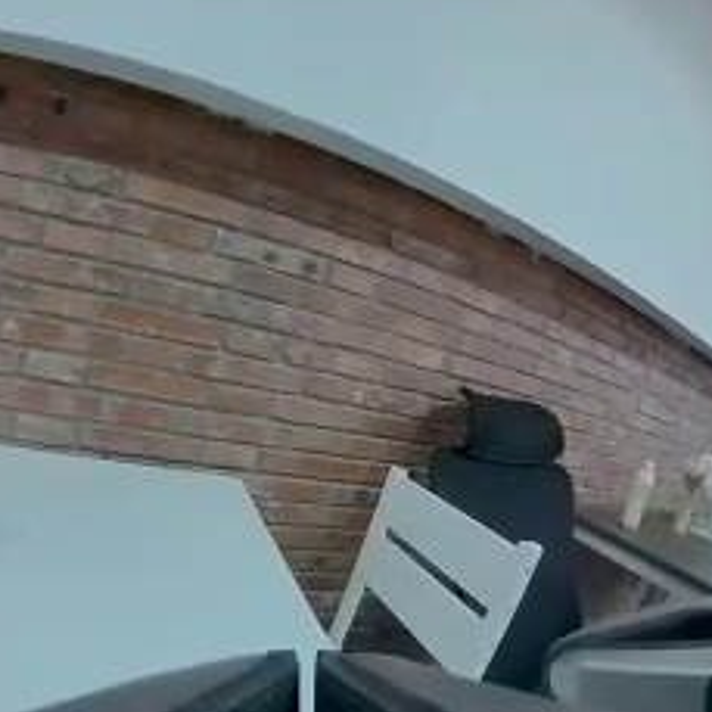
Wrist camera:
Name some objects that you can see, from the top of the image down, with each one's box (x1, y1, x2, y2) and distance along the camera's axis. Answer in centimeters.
black office chair: [429, 389, 581, 693], 101.1 cm
white wooden chair: [330, 466, 541, 678], 77.7 cm

